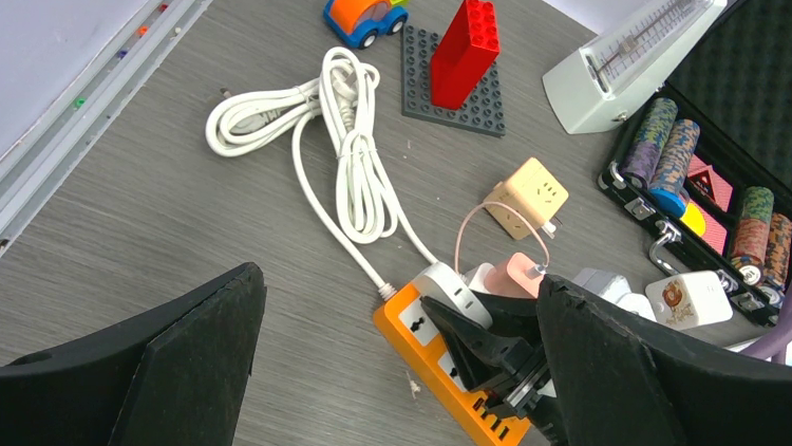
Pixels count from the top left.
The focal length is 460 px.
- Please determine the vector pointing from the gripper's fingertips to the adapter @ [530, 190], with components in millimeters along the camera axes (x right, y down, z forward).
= (122, -54, 303)
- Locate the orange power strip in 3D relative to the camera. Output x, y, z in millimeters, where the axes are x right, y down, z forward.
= (71, 173, 379)
